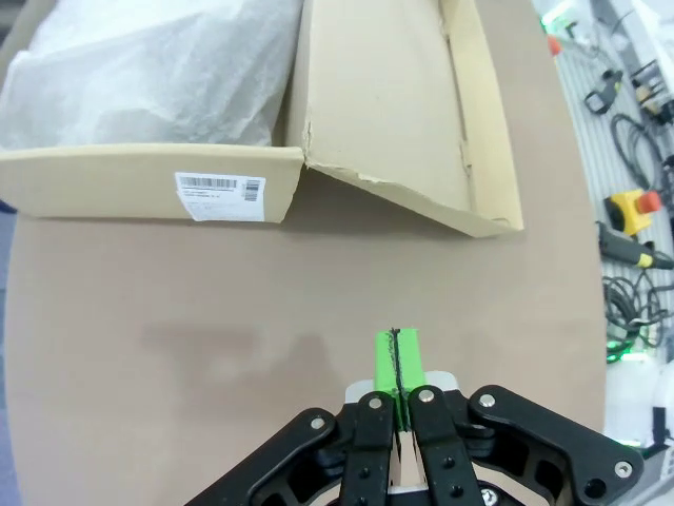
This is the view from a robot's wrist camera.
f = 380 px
Q1. What distance separates the barcode label @ column 219, row 191 from the camera? Tell me briefly.
A1. Approximately 20.9cm.

Q2. Given 50cm, is the spot at column 392, row 315 nearer the camera than that?
A2. Yes.

Q3. How far into the scene is the spot at column 243, row 352, counting from the camera? Tell me briefly.
A3. 27.0cm.

Q4. quick check: the spot at column 236, row 37 or the spot at column 616, row 222 closer to cam? Tell me briefly.
A4. The spot at column 236, row 37 is nearer the lens.

Q5. Of the two, the spot at column 261, row 187 and the spot at column 578, row 233, which one is farther back? Tell me briefly.
A5. The spot at column 578, row 233 is further away.

Q6. Please report the distance between the lens and the spot at column 197, row 486. Tell me briefly.
A6. About 24.0cm.

